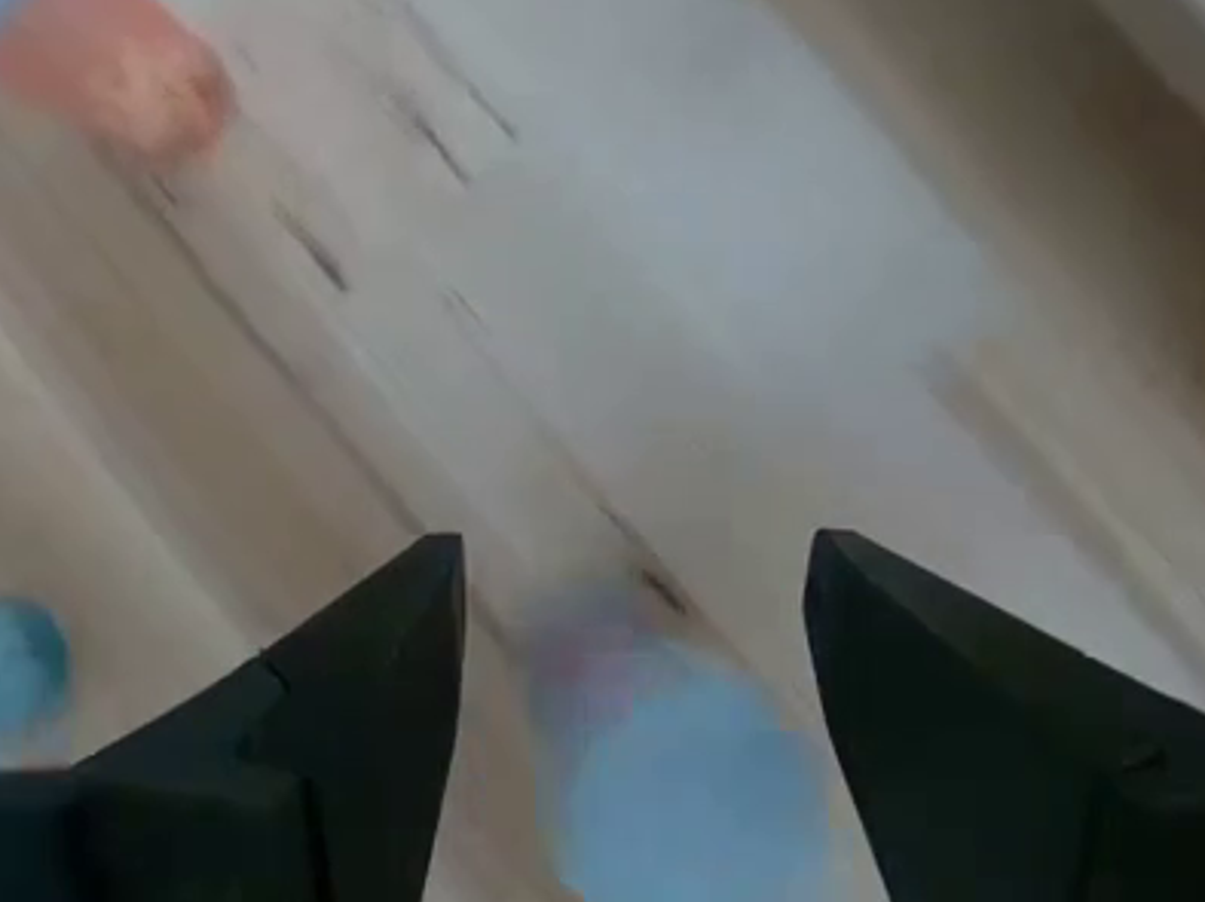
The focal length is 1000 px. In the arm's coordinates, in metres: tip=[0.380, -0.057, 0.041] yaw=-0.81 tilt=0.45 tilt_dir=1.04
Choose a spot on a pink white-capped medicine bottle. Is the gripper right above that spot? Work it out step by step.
Pink white-capped medicine bottle: pixel (622, 671)
Where the gripper would land: (654, 544)
Error right in the image ≈ -0.005 m
Error up in the image ≈ -0.020 m
Image right, in the arm's axes = (cos(yaw), sin(yaw)) = (cos(-0.81), sin(-0.81)) = (0.689, -0.724)
Image up, in the arm's axes = (-sin(yaw), cos(yaw)) = (0.724, 0.689)
Move = error right × image right + error up × image up = -0.005 × (0.689, -0.724) + (-0.020) × (0.724, 0.689) = (-0.018, -0.010) m
Goal = tip + move = (0.380, -0.057) + (-0.018, -0.010) = (0.362, -0.067) m
Distance to move = √((-0.018)² + (-0.010)²) = 0.021 m
Lined up (within 0.02 m)? 0.021 ≥ 0.02, so no
